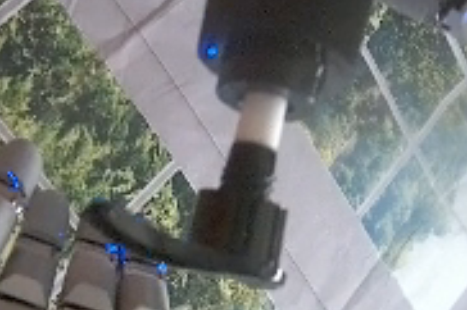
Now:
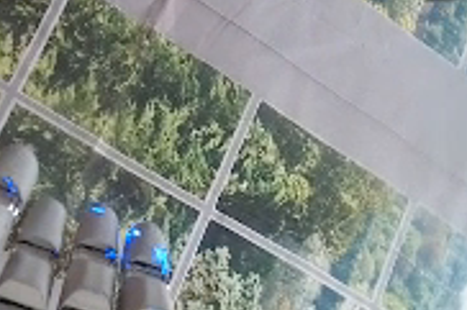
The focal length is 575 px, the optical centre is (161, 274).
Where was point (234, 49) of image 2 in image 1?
[171, 114]
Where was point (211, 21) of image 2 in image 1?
[160, 79]
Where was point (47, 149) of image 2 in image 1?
out of view
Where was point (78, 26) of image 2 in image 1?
[33, 27]
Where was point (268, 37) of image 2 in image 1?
[205, 115]
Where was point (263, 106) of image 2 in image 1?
[178, 174]
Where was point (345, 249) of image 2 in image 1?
out of view
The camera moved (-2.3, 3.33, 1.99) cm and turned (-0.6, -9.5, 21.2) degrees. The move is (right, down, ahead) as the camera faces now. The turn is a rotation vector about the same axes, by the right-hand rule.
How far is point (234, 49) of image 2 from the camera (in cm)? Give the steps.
Same point in image 1: (171, 114)
Lens distortion: small, but non-square pixels can throw off triangulation
Depth by eye ≈ 55.2 cm
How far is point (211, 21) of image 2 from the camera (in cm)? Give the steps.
Same point in image 1: (160, 79)
Lens distortion: small, but non-square pixels can throw off triangulation
Depth by eye ≈ 54.7 cm
